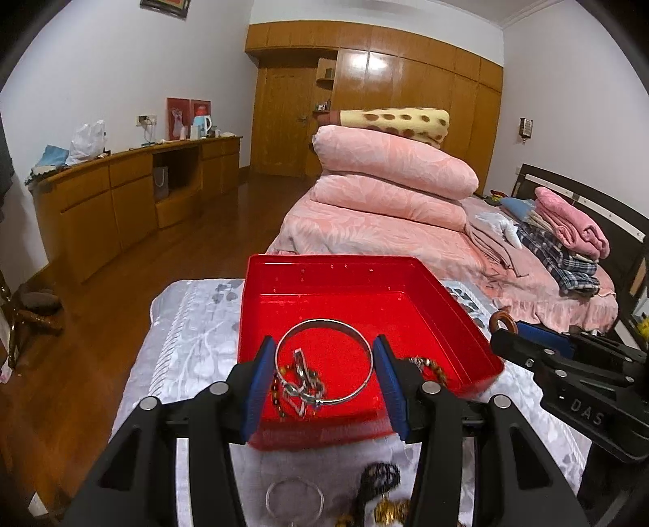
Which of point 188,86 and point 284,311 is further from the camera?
point 188,86

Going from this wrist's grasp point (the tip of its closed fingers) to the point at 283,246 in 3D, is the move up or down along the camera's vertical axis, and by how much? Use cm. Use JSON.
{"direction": "up", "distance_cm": 12.9}

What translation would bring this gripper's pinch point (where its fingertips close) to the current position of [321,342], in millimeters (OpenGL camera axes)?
(-5, -46, -167)

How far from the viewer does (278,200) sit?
2.445 metres

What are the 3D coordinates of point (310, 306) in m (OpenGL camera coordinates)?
(-0.021, -0.043, -0.348)

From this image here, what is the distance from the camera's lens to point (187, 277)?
1166 mm

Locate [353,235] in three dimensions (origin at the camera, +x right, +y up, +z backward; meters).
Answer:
(0.086, 0.124, -0.756)

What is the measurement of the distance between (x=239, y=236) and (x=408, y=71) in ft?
9.596

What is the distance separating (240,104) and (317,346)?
3.754 metres

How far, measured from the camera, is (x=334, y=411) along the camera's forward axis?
0.217 metres

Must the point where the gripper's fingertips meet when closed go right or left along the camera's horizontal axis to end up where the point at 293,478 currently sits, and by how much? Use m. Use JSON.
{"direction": "left", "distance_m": 0.026}

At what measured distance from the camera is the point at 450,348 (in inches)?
11.35

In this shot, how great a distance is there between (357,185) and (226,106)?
2.850 meters

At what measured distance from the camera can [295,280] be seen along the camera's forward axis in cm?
35.2

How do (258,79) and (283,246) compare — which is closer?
(283,246)

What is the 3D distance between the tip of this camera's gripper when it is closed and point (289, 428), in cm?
7.5

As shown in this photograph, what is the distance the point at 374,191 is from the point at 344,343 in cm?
70.2

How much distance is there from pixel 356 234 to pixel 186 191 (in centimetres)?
169.1

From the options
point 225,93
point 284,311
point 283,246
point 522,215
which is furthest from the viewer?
point 225,93

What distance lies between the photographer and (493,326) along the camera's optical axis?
14.7 cm

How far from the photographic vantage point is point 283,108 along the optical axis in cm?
311.6

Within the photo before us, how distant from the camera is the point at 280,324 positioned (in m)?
0.313

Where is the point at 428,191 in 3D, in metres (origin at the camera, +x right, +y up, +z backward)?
(0.396, 0.325, -0.857)

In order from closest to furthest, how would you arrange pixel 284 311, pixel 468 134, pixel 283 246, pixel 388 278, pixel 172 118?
pixel 284 311 → pixel 388 278 → pixel 283 246 → pixel 172 118 → pixel 468 134

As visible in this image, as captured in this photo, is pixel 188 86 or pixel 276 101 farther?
pixel 276 101

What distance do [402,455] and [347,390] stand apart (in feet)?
0.300

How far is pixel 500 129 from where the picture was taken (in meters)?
2.300
